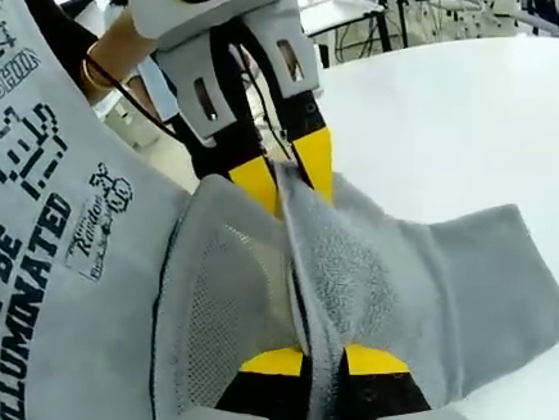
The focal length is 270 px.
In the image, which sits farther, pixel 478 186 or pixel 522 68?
pixel 522 68

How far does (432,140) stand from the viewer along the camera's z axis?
1.258 feet

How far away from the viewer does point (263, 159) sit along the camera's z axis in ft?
0.471

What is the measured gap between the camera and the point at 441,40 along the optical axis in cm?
209.2

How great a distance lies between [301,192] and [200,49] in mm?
100

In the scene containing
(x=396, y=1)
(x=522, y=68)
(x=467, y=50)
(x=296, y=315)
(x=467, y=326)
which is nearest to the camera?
(x=296, y=315)

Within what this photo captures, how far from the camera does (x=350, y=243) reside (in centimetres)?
13.0

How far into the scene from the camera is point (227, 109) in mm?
140

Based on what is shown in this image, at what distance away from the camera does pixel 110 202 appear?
17.0 centimetres

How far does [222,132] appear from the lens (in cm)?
14.2

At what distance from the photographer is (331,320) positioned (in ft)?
0.349

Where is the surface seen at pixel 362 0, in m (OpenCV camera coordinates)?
(0.213, -0.624, 0.600)

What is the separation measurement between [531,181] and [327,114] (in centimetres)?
40.0

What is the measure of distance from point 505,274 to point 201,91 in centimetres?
32.2

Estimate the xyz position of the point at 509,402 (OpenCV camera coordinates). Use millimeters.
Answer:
(223, 194, 144)

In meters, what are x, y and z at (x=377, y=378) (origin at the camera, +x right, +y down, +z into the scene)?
(0.030, 0.054, 0.071)

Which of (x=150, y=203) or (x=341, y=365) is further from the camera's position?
(x=150, y=203)

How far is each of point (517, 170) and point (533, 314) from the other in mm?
222

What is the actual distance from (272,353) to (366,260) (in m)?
0.065

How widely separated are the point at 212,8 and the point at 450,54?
0.726 meters

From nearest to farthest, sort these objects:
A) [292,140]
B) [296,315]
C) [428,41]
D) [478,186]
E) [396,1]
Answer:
[296,315], [292,140], [478,186], [396,1], [428,41]

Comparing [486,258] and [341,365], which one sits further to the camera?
[486,258]

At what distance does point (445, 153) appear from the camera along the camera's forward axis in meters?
0.358
